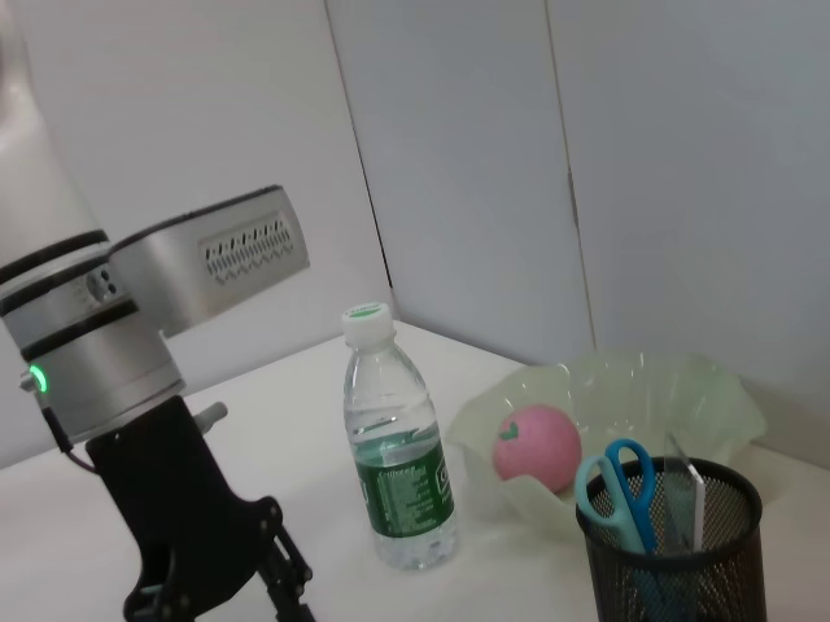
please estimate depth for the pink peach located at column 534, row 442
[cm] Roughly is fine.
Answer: 55 centimetres.
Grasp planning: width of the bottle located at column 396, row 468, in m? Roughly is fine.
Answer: 0.06 metres.
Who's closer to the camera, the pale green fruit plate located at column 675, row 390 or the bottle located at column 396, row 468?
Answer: The bottle.
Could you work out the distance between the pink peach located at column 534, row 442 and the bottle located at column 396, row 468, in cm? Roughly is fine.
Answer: 11 centimetres.
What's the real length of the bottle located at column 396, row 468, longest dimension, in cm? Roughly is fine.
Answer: 18 centimetres.
